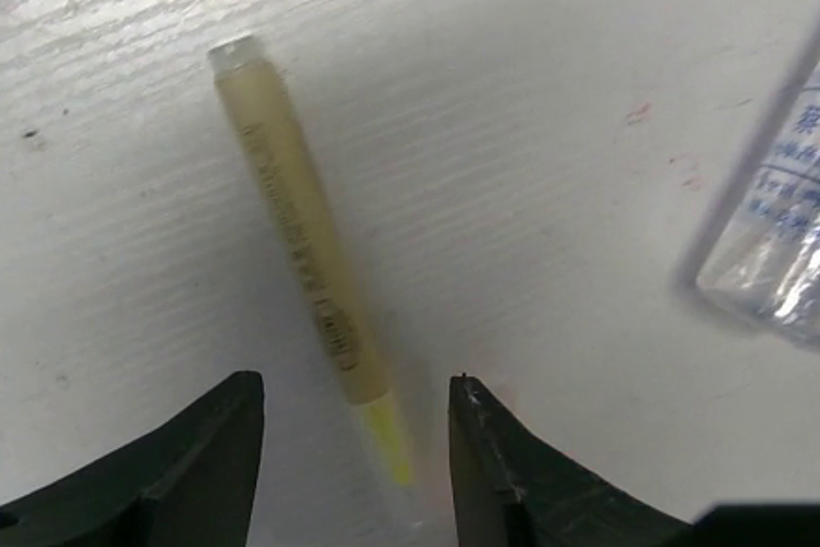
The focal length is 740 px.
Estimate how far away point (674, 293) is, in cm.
17.9
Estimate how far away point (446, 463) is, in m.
0.186
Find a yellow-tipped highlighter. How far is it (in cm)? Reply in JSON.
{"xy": [253, 94], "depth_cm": 15.0}
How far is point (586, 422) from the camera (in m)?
0.188
